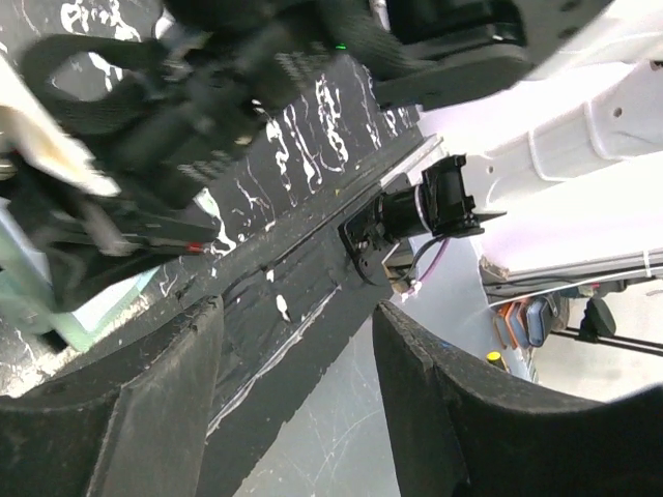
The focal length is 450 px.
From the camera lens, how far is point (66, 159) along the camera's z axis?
129 millimetres

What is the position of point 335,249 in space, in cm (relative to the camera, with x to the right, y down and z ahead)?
(0.3, 0.1, 50.5)

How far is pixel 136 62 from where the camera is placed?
0.155m

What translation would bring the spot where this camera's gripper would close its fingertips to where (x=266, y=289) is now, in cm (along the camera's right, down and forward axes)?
(-4.8, 1.9, 26.2)

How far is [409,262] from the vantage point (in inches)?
24.51

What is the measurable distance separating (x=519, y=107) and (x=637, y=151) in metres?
0.354

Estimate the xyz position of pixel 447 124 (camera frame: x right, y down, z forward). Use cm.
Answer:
(20.0, -21.6, 79.7)

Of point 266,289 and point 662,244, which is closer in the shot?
point 266,289

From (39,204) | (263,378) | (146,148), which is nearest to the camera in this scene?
(39,204)

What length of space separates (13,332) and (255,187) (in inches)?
9.24

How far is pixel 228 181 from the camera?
396mm

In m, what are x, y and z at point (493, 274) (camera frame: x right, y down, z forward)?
(0.295, 0.049, 0.837)

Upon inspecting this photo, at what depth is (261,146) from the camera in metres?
0.439

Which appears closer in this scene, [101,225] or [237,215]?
[101,225]

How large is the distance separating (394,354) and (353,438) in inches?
15.15

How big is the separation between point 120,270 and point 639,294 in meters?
3.571

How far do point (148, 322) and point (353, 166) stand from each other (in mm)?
342

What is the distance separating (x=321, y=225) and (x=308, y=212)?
0.080 ft

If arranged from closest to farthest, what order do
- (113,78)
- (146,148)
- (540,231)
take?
(146,148) < (113,78) < (540,231)

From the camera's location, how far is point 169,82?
0.155 meters

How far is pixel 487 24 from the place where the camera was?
150mm

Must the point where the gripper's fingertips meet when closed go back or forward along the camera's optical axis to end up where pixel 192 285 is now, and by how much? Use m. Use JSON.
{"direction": "forward", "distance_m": 0.197}

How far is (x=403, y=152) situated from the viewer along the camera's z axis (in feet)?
2.283

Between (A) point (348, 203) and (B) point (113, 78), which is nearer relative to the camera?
(B) point (113, 78)

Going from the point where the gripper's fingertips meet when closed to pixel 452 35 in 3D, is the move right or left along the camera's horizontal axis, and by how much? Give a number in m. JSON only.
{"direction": "right", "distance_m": 0.052}

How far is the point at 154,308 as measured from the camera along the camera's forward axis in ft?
1.037

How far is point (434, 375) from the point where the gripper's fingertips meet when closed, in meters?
0.072
